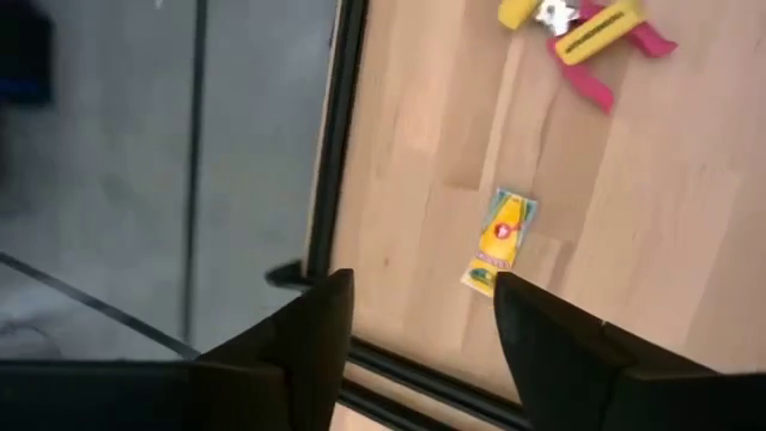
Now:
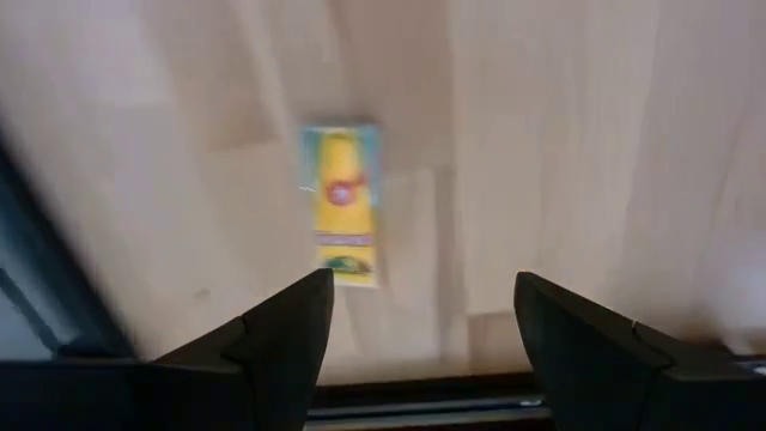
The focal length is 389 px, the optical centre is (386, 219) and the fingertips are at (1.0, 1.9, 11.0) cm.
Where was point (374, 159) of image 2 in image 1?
[529, 220]
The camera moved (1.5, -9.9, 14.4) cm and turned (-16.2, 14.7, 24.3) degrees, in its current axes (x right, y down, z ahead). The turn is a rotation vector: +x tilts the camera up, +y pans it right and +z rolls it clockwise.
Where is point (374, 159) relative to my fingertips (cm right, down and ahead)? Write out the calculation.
Match in image 1: (529, 220)
Lens distortion: small
With the camera's turn undone = (529, 220) rotated by (16.2, -14.7, -24.3) degrees = (395, 74)
Disparity in y = 74 - 159 = -85 px
Pixels from centre = 74 - 219 = -145 px
Depth = (focal length * move down - pixels from centre * move ahead) / disparity = (389 * (-9.9) - (-145) * 14.4) / (-85) = (-3851.1 - (-2088)) / (-85) = -1763.1 / (-85) = 20.7 cm
Right of the camera = (x - centre x) * depth / focal length = (374 - 386) * 20.7 / 389 = -0.6 cm
Down from the camera = (y - centre y) * depth / focal length = (159 - 219) * 20.7 / 389 = -3.2 cm
From the fingertips = (right, down, depth) - fingertips = (-0.6, -3.2, 20.7) - (1.0, 1.9, 11.0) = (-1.6, -5.1, 9.7) cm
Would closing now pinch that exact spot? no
